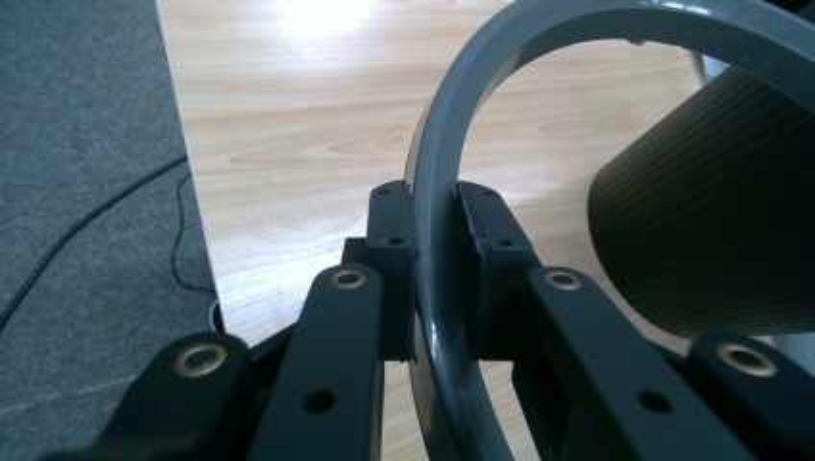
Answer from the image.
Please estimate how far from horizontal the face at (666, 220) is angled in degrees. ~89 degrees
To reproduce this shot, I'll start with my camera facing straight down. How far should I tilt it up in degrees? ~29 degrees
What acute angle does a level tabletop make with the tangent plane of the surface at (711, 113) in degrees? ~89 degrees
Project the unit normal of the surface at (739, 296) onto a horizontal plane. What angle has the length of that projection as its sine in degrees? ~84 degrees
